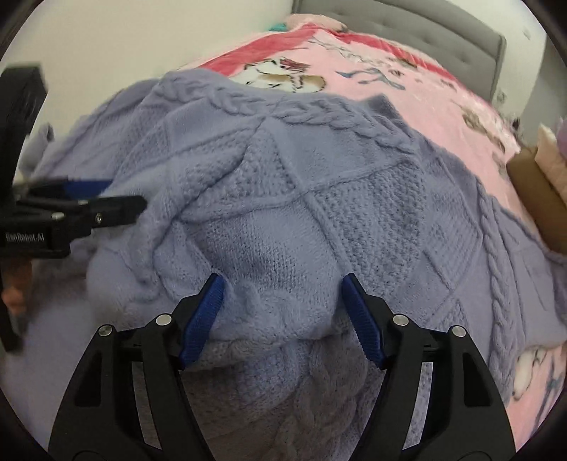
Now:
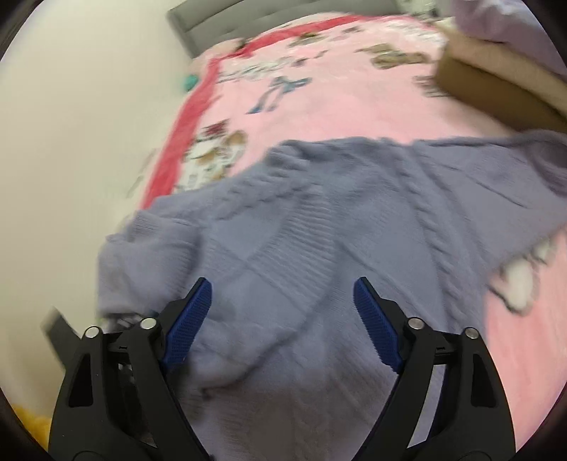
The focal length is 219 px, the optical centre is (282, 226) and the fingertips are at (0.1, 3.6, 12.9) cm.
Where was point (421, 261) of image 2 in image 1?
[482, 300]
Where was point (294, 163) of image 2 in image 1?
[404, 125]
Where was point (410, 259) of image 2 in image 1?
[477, 295]
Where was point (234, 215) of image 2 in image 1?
[309, 126]
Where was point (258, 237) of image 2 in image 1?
[334, 169]
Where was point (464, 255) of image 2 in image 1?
[514, 321]
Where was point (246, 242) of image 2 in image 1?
[314, 166]
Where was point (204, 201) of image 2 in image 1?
[268, 99]
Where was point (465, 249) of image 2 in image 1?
[515, 316]
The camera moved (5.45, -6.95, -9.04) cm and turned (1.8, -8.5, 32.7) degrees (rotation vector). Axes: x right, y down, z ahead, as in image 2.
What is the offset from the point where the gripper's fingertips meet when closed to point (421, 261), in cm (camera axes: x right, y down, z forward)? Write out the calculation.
In image 1: (482, 300)
Lens distortion: too large to triangulate
Depth by eye: about 17.4 cm
Right of the camera: about 13.2 cm
Down from the camera: about 3.3 cm
From the fingertips = (right, down, depth) - fingertips = (13.2, 3.3, 17.4) - (0.1, 3.6, 12.9) = (13.1, -0.3, 4.5) cm
Is that point where the fingertips would close? no
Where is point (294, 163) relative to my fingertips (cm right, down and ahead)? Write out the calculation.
In image 1: (404, 125)
Lens distortion: too large to triangulate
Depth by eye: about 24.5 cm
Right of the camera: about 1.4 cm
Down from the camera: about -7.3 cm
From the fingertips = (right, down, depth) - fingertips = (1.4, -7.3, 24.5) - (0.1, 3.6, 12.9) = (1.3, -10.9, 11.6) cm
Is that point where the fingertips would close? no
